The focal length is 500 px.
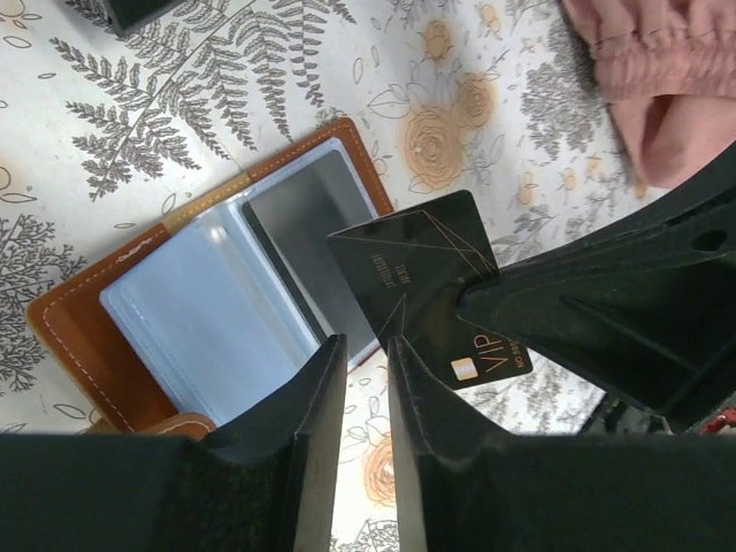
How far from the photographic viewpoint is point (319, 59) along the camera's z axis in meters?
0.224

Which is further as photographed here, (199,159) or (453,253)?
(199,159)

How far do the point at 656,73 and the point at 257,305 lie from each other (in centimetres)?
28.5

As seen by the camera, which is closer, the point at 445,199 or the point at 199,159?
the point at 445,199

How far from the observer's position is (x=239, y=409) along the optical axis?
0.563ft

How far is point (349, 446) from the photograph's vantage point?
246 millimetres

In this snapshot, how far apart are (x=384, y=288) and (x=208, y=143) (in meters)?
0.092

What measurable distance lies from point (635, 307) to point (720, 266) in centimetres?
2.8

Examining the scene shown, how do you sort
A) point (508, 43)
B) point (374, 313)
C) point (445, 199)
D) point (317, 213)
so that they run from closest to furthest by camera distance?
point (445, 199)
point (374, 313)
point (317, 213)
point (508, 43)

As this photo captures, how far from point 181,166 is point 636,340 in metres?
0.181

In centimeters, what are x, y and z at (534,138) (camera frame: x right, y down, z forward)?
(10.5, -8.6, 31.0)

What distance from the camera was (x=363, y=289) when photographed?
7.27 inches

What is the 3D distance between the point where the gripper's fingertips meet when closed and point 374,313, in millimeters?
41

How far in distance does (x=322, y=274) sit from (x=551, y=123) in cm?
19.6

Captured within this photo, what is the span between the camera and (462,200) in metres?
0.164

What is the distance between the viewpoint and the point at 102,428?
158 mm

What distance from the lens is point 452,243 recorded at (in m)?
0.172

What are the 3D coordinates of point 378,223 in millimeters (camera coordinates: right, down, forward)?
(4, -18, 170)

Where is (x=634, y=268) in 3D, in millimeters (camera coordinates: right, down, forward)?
(84, -2, 154)

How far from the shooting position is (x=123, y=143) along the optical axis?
18.3 centimetres

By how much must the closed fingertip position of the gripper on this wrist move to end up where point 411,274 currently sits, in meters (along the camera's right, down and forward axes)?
(0.016, -0.021, 0.030)

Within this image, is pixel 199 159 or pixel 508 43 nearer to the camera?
pixel 199 159

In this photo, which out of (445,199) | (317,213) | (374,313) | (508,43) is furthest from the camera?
(508,43)

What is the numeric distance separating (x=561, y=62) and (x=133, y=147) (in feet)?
0.882

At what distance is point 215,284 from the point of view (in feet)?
0.598

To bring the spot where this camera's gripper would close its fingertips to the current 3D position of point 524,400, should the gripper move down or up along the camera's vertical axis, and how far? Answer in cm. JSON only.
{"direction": "down", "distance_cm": 6.1}

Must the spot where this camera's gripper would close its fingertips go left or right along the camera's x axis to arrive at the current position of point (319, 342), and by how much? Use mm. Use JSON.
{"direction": "left", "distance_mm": 22}
